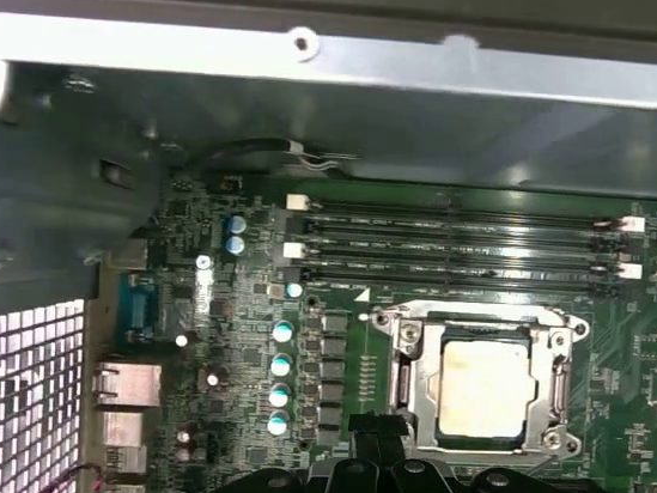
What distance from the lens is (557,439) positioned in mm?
215

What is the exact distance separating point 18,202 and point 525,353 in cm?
20.0

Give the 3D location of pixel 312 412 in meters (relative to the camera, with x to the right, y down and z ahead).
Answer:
(-0.007, 0.077, 0.219)

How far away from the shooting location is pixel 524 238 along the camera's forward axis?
218 millimetres

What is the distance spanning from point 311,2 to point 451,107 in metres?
0.062

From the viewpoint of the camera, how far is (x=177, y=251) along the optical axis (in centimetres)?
22.0

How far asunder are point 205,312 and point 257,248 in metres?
0.038

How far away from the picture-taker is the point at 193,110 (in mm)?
136

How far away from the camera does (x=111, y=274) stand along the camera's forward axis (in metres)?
0.200

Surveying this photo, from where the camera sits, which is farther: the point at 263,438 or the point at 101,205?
the point at 263,438

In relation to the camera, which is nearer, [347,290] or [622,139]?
[622,139]

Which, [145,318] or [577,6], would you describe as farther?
[145,318]

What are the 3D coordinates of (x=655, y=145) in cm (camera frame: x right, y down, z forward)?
(9.3, -2.9, 12.9)

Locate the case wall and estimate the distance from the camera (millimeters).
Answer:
[326, 56], 69 millimeters

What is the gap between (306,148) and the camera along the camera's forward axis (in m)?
0.184

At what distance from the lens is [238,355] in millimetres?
220

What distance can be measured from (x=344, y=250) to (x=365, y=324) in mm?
36

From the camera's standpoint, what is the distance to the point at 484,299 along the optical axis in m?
0.218
